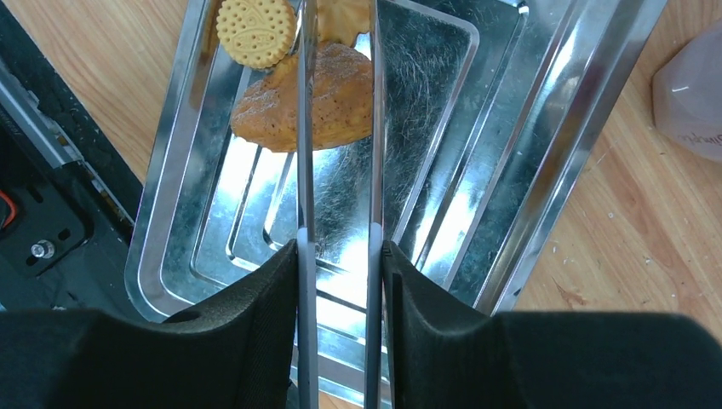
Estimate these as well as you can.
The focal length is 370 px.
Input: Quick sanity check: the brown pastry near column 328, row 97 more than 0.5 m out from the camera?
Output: no
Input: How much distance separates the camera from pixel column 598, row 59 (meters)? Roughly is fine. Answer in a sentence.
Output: The distance from the camera to pixel column 598, row 59 is 0.21 m.
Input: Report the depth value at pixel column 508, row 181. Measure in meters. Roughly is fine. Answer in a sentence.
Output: In this image, the depth of pixel column 508, row 181 is roughly 0.23 m.
